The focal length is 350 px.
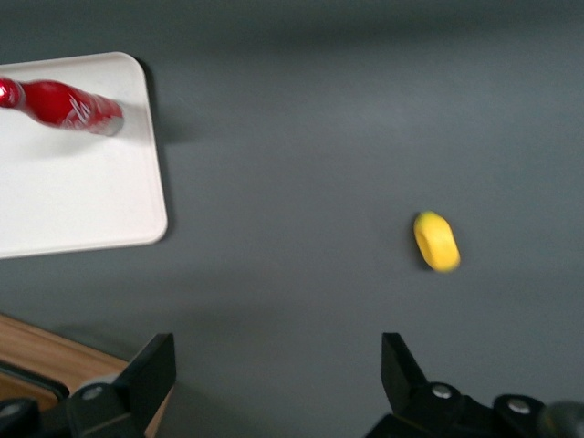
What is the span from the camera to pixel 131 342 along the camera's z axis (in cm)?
53.7

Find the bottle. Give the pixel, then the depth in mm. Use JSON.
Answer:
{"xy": [63, 105], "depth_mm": 352}

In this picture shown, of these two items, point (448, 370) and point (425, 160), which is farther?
point (448, 370)

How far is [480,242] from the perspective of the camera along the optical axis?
523 mm

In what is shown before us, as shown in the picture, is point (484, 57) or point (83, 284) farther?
point (83, 284)

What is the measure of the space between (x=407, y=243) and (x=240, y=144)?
0.284 metres

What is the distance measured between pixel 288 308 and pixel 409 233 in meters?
0.213

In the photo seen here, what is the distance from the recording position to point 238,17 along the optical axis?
19.01 inches

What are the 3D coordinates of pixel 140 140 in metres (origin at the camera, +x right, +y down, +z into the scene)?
(-0.222, -0.114, 0.500)

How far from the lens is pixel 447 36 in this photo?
48.8 cm

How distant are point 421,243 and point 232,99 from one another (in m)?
0.336

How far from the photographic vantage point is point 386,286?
1.738 ft

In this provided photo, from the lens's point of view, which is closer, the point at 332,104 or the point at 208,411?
the point at 332,104

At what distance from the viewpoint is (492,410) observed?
9.4cm

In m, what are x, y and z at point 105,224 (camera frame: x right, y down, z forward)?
(-0.280, 0.008, 0.514)

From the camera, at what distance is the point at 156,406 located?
0.122m

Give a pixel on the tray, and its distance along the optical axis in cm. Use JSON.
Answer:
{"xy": [82, 192], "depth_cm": 50.8}

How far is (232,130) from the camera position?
1.642 feet

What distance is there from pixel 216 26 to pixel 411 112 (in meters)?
0.298
